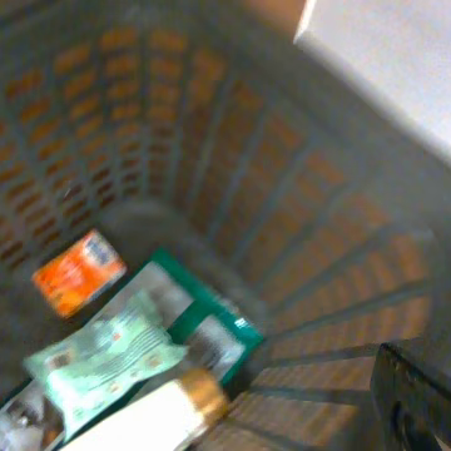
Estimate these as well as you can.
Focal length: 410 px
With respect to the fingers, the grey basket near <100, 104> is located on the left.
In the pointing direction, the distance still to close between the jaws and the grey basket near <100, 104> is 0.259 metres.
